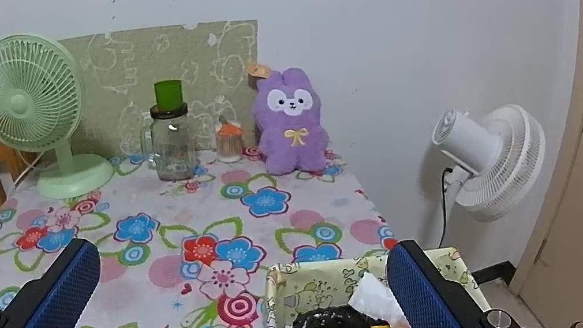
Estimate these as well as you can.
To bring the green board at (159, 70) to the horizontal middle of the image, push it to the right.
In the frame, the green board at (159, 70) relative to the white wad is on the left.
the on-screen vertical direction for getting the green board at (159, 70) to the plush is down
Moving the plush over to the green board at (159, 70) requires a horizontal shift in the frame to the left.
